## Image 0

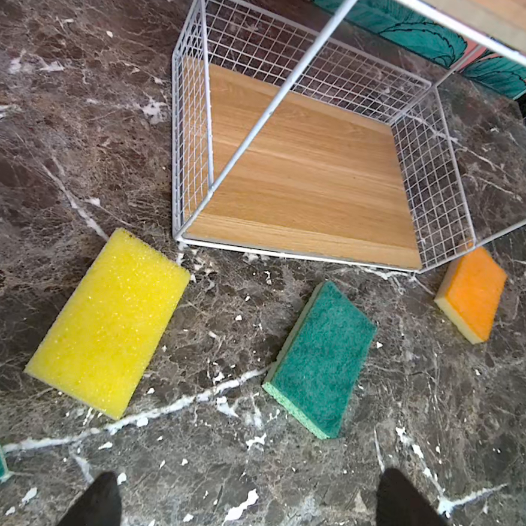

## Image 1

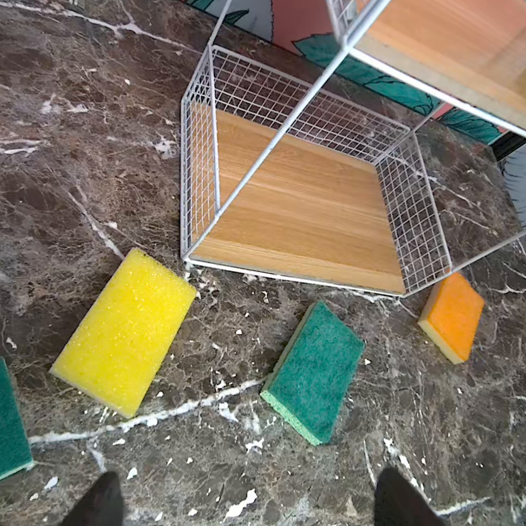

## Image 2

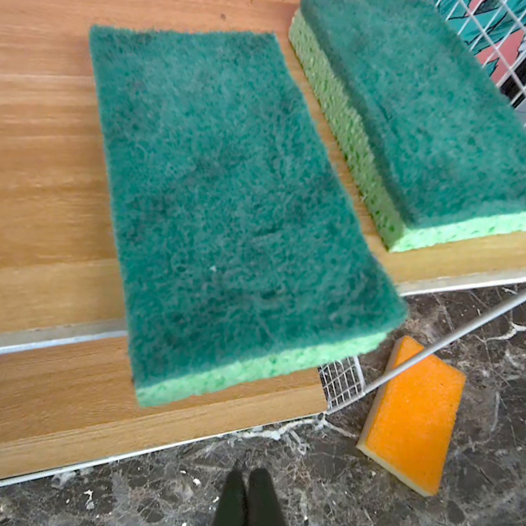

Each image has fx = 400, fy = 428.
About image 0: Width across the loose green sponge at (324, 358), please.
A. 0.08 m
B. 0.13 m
A. 0.08 m

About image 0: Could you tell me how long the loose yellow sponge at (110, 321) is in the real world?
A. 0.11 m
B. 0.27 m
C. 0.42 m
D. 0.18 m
A. 0.11 m

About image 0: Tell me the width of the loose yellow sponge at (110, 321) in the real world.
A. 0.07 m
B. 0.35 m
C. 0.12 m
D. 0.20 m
A. 0.07 m

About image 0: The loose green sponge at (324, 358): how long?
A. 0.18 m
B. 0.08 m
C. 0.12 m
C. 0.12 m

